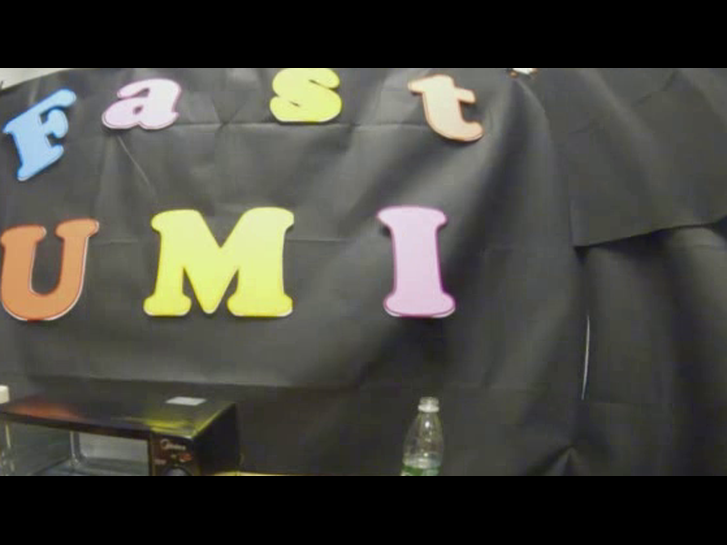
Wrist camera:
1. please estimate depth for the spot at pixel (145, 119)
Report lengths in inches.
39.1 inches
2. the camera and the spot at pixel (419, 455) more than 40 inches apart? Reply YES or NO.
NO
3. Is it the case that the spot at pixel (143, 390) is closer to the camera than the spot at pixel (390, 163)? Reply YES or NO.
YES
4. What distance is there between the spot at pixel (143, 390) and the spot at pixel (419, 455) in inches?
25.8 inches
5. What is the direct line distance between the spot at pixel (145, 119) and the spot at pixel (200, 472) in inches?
41.8 inches
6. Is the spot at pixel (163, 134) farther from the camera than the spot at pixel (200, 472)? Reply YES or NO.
YES
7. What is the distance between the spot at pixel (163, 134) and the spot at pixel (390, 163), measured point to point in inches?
23.5 inches
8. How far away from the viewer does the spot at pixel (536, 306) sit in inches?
38.5 inches
